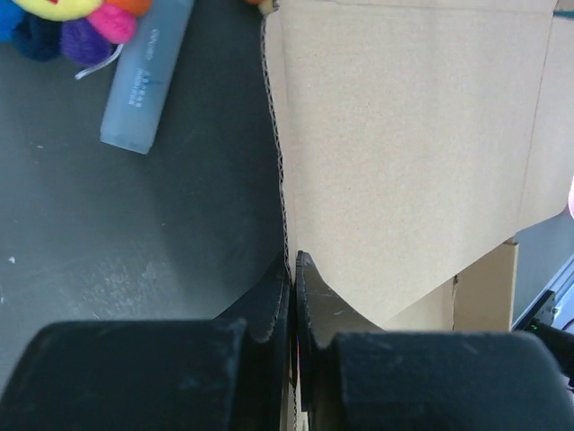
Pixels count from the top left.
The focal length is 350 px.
Prompt: How far apart, point to point, are pixel (x=252, y=278) and pixel (x=139, y=356)? [cm] Tell me briefly.
Response: Approximately 20.4 centimeters.

Prompt: If I'm looking through this camera, how far away is pixel (x=48, y=280)? [cm] Answer in a sentence.
Response: Pixel (x=48, y=280) sits about 16.4 centimeters away.

Prompt: Identify the one closer to the camera: pixel (x=275, y=209) or pixel (x=139, y=356). Tell me briefly.
Response: Pixel (x=139, y=356), it seems.

Prompt: For this photo, is pixel (x=252, y=278) or pixel (x=368, y=217) closer to the camera? Tell me briefly.
Response: pixel (x=368, y=217)

